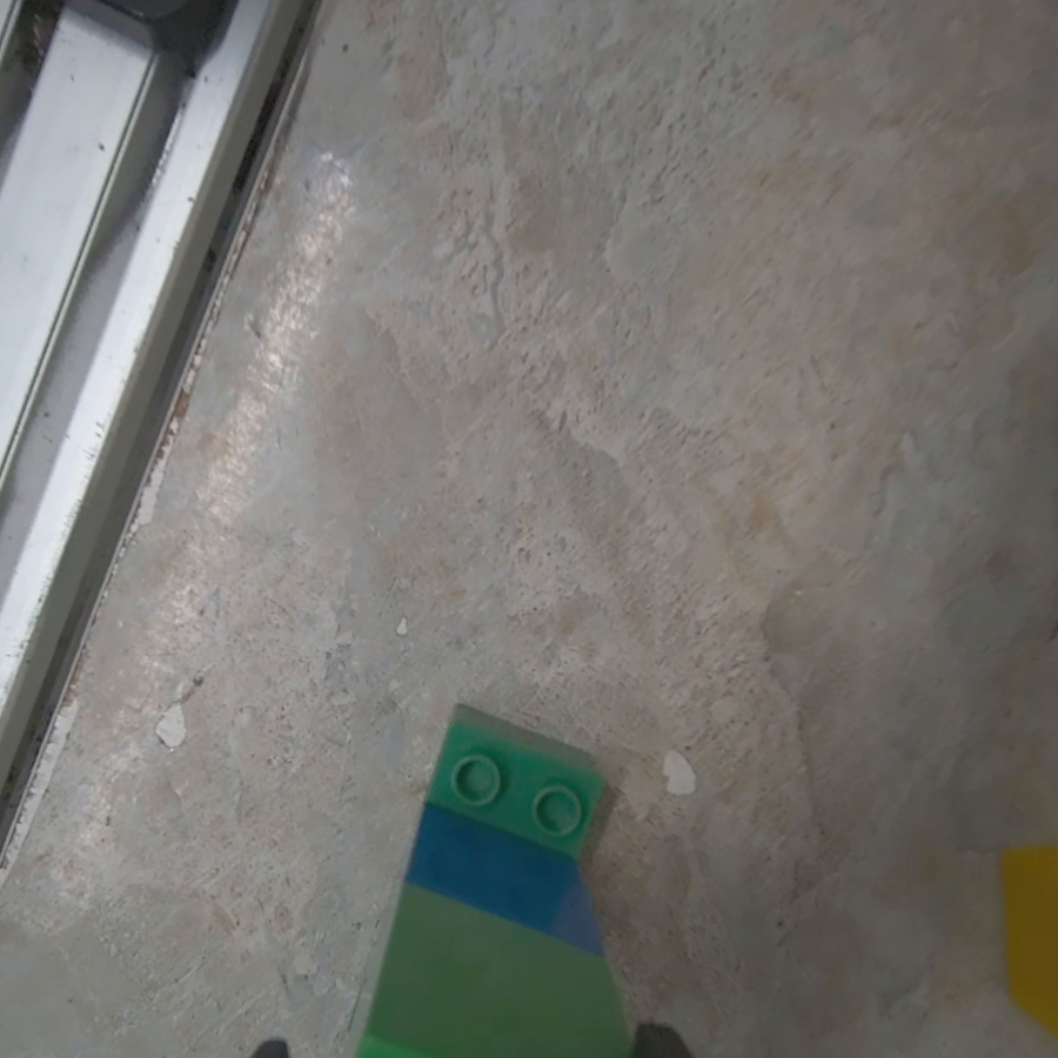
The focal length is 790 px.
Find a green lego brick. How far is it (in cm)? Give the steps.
Position in the image: (511, 777)
Endpoints: (441, 752), (594, 810)
Size in pixels = √((594 - 441)² + (810 - 752)²) = 164 px
Physical size ≈ 3.2 cm
Distance = focal length × physical size / size in pixels = 790 × 3.2 / 164 = 15.4 cm
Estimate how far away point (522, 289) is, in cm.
16.4
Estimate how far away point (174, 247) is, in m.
0.17
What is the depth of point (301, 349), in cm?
16.7
